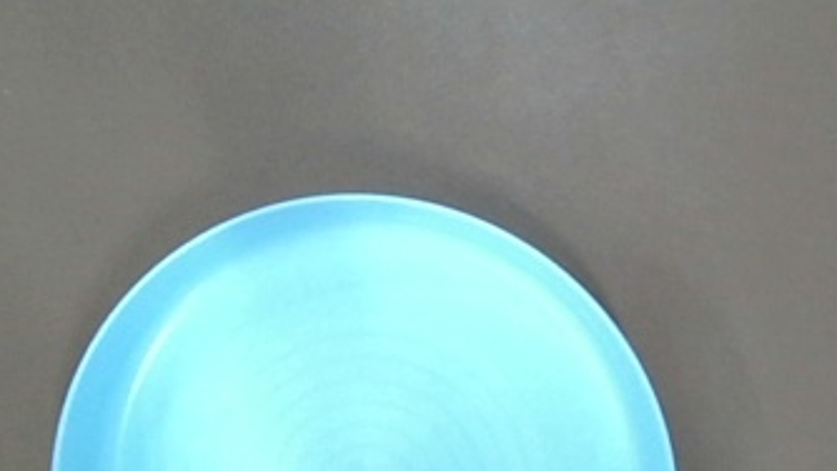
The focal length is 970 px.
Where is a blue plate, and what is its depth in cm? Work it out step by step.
Location: (352, 364)
Opposite edges: (56, 447), (667, 447)
Size in the image = 667 - 56 = 611 px
True size ≈ 18.2 cm
Distance from the camera = focal length × true size / size in the image = 970 × 18.2 / 611 = 28.9 cm
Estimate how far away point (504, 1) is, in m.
0.289
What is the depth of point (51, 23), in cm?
29.7
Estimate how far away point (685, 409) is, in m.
0.297
